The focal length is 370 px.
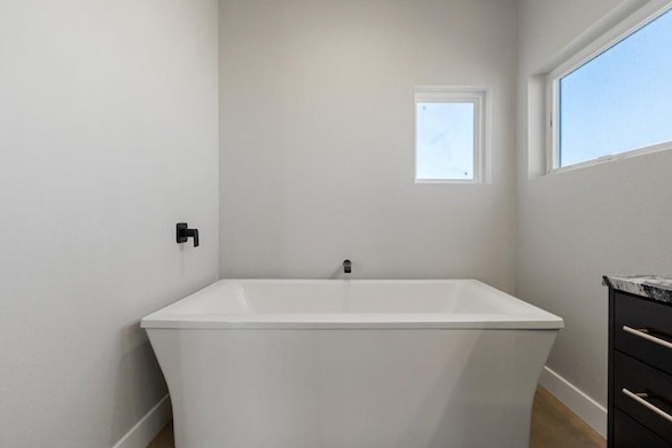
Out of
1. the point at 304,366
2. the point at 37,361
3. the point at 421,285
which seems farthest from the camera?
the point at 421,285

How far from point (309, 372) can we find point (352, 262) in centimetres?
122

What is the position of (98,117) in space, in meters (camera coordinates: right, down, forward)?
(-0.95, -0.43, 1.50)

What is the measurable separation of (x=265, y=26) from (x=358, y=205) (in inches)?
58.1

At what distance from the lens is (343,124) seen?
2726 millimetres

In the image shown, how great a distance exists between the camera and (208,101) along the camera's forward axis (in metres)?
2.58

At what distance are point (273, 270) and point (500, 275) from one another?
169 centimetres

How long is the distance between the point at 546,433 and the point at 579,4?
2.23 metres

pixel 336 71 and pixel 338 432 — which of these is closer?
pixel 338 432

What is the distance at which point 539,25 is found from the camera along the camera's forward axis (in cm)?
237

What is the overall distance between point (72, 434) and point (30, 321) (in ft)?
1.59

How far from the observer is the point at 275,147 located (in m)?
2.75

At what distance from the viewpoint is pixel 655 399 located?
2.79ft

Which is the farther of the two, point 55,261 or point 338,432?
point 338,432

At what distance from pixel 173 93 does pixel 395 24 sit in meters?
1.64

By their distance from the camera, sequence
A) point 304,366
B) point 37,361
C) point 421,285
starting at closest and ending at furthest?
point 37,361, point 304,366, point 421,285

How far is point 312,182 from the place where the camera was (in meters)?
2.75

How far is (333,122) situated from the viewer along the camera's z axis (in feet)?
8.95

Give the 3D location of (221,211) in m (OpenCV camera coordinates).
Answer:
(-0.85, -0.09, 2.78)

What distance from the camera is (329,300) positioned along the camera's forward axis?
258 centimetres

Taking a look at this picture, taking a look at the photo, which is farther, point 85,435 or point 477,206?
point 477,206

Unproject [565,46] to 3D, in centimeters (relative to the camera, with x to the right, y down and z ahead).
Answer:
(131, -101, 208)

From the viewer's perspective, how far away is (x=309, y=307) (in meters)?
2.56
